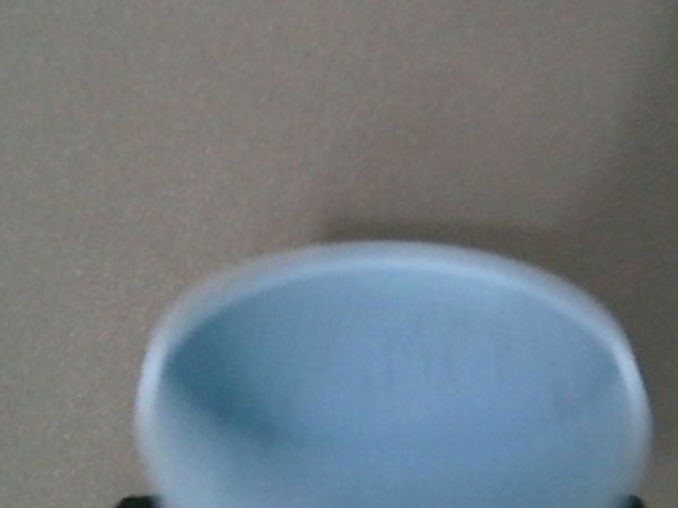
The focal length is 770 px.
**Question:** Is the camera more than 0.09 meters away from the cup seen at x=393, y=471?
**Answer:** Yes.

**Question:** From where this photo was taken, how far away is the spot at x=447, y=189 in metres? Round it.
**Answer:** Roughly 0.17 meters from the viewpoint.

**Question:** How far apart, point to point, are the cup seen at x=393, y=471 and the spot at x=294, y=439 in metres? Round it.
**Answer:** 0.02 meters

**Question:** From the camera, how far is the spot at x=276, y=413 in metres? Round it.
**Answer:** Looks like 0.16 meters.

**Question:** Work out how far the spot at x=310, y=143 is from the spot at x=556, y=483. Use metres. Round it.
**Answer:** Close to 0.09 meters.

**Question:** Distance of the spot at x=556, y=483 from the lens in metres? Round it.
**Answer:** Maybe 0.15 meters.

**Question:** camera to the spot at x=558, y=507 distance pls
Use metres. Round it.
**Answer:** Around 0.15 meters.

